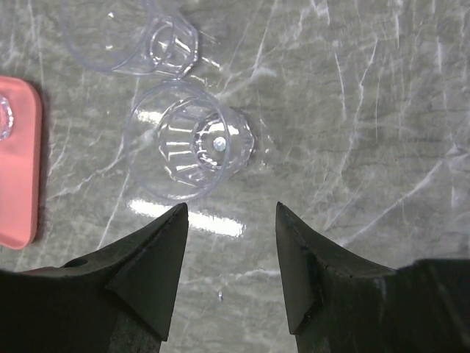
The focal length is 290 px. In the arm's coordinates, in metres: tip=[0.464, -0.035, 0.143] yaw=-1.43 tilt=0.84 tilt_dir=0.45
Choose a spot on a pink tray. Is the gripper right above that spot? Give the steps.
Pink tray: at (20, 150)
Where the gripper would land: (280, 183)
Gap right in the image ≈ -0.340 m
Gap up in the image ≈ 0.028 m
Image right, in the arm's axes = (cos(yaw), sin(yaw)) = (cos(-1.43), sin(-1.43)) = (0.140, -0.990)
Image up, in the arm's axes = (-sin(yaw), cos(yaw)) = (0.990, 0.140)
Move = gap right × image right + gap up × image up = -0.340 × (0.140, -0.990) + 0.028 × (0.990, 0.140) = (-0.020, 0.341) m
New position = tip + move = (0.464, -0.035) + (-0.020, 0.341) = (0.444, 0.306) m
Length of the move = √((-0.020)² + 0.341²) = 0.342 m
Lined up (within 0.02 m)? 0.342 ≥ 0.02, so no
